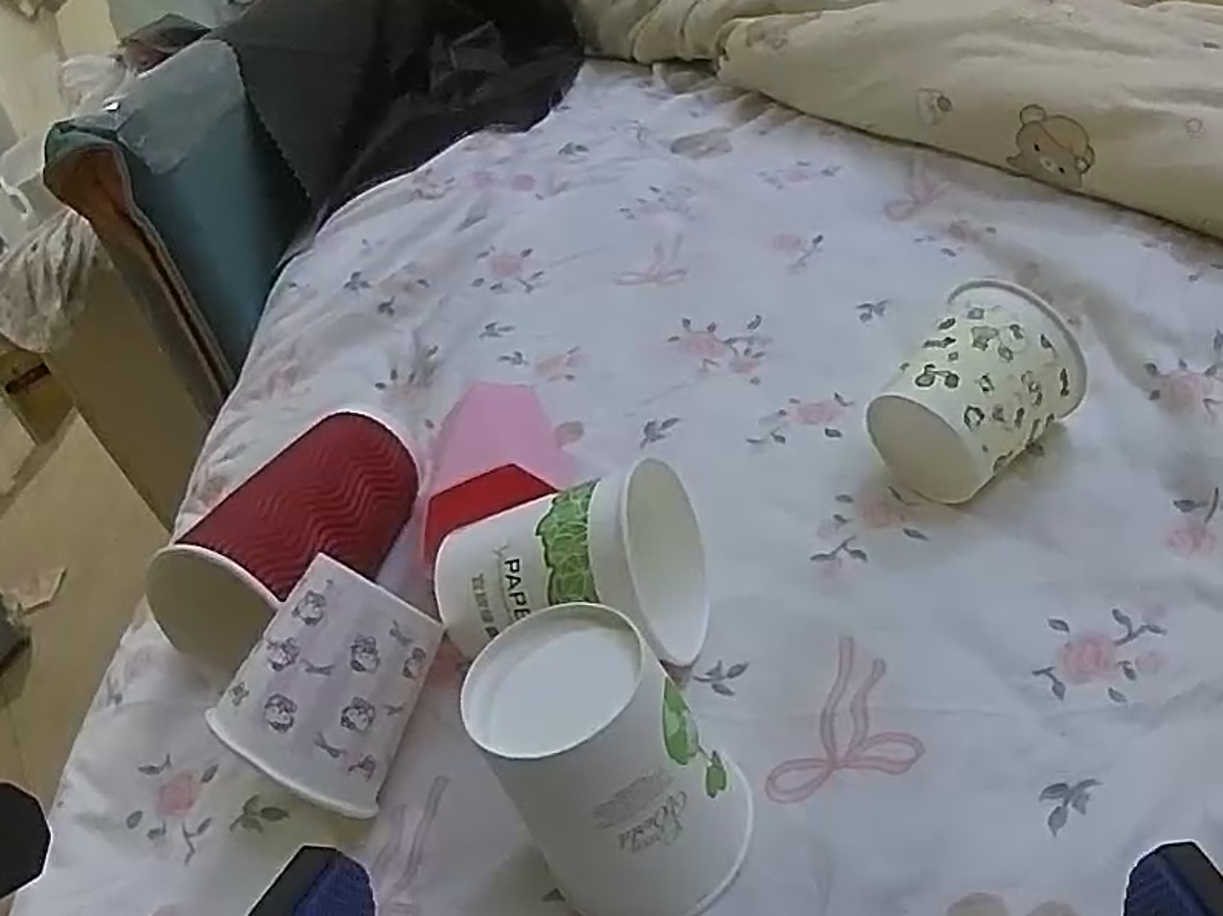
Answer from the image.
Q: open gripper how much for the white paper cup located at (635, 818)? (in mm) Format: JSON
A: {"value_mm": 54}
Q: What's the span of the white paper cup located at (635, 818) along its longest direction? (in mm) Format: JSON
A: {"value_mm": 100}
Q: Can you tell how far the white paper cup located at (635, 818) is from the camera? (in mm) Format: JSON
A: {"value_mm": 248}
